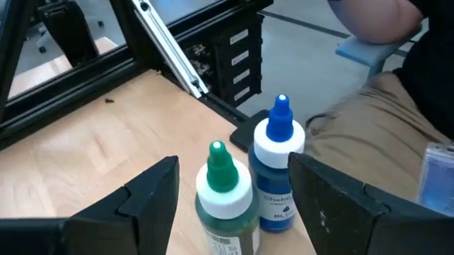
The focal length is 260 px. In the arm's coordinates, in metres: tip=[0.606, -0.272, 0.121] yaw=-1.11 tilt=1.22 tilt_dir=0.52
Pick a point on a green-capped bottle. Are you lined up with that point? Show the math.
Green-capped bottle: pixel (222, 196)
Where the gripper would land if it went straight down: (232, 160)
Offset right in the image ≈ -0.007 m
Offset up in the image ≈ -0.008 m
Image right, in the arm's axes = (cos(yaw), sin(yaw)) = (cos(-1.11), sin(-1.11)) = (0.445, -0.896)
Image up, in the arm's axes = (-sin(yaw), cos(yaw)) = (0.896, 0.445)
Move = offset right · image right + offset up · image up = -0.007 · (0.445, -0.896) + (-0.008) · (0.896, 0.445) = (-0.010, 0.003) m
Goal = tip + move = (0.606, -0.272) + (-0.010, 0.003) = (0.596, -0.269) m
Distance to move = √((-0.010)² + 0.003²) = 0.010 m
Lined up (within 0.02 m)? 0.010 < 0.02, so yes
